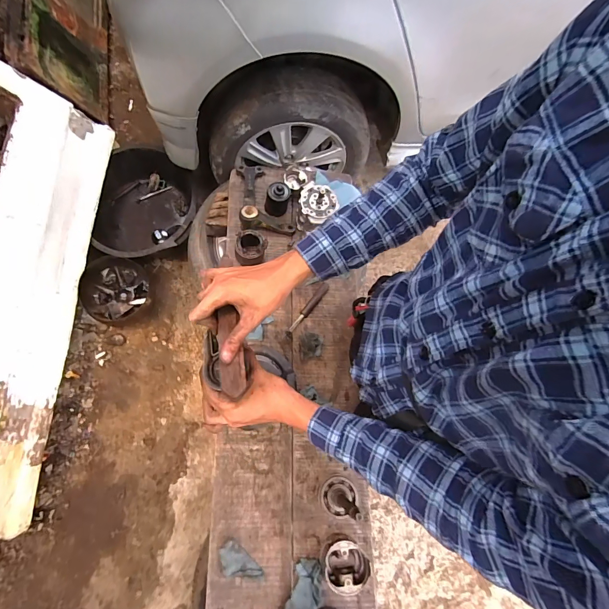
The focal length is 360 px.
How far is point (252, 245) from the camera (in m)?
0.855
